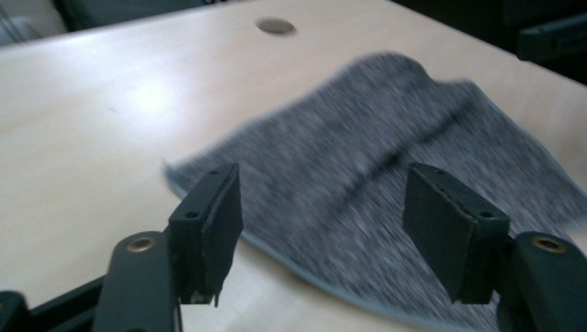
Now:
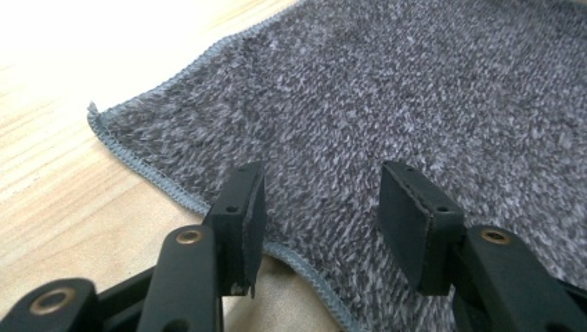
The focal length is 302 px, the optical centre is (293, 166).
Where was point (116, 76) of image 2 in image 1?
hidden
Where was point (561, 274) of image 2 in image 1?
out of view
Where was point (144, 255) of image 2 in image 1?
out of view
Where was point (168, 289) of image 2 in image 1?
on the gripper
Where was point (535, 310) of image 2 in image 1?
on the gripper
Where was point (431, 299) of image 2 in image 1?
on the gripper
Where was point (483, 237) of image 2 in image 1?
on the gripper
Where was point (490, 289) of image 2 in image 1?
on the gripper
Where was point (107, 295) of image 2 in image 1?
on the gripper
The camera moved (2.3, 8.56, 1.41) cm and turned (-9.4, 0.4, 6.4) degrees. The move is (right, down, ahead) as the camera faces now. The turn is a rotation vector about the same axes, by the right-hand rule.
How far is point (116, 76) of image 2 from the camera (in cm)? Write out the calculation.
Match in image 1: hidden, so can't triangulate
Estimated depth ≈ 14.7 cm
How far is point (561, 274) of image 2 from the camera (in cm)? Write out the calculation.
Match in image 1: out of view, so can't triangulate
Estimated depth ≈ 9.4 cm
